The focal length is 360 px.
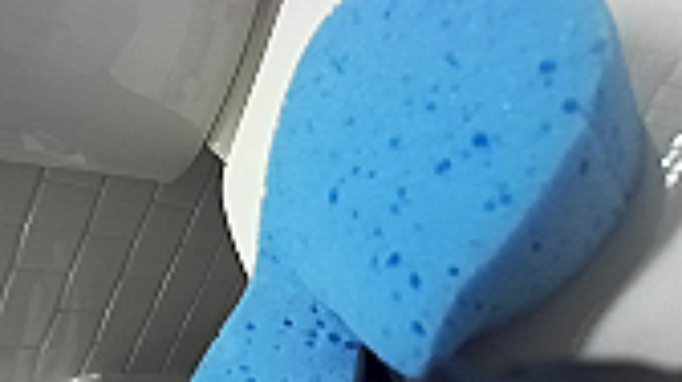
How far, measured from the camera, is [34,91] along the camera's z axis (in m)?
0.280

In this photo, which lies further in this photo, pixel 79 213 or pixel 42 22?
pixel 79 213

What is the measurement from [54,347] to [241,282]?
36.0cm

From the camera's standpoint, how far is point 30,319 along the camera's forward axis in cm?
60.2

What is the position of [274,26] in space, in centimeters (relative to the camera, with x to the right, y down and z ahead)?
(-5.5, -16.0, 33.7)

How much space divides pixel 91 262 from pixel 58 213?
0.358 feet

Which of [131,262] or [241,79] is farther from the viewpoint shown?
[131,262]

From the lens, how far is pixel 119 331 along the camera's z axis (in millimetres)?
710

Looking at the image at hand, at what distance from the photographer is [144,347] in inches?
29.95

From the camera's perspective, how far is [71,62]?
0.283m

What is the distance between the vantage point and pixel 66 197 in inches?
21.73

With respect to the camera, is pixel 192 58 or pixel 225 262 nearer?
pixel 192 58

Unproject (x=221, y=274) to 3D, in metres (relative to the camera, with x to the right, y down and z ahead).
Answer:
(-0.246, 0.179, 0.791)

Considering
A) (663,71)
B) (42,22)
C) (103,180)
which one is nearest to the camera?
(663,71)

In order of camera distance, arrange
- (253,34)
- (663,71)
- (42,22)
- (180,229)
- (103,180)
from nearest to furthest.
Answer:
(663,71) → (42,22) → (253,34) → (103,180) → (180,229)

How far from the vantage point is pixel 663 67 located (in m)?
0.110

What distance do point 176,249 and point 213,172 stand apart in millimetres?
175

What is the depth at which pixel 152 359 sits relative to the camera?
78.7 centimetres

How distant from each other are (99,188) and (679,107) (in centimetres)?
67.1

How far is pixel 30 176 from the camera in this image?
1.683ft

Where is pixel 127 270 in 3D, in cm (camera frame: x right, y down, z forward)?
(-38.2, 14.3, 66.3)

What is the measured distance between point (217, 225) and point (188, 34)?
479 mm

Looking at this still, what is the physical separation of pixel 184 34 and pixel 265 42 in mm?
72
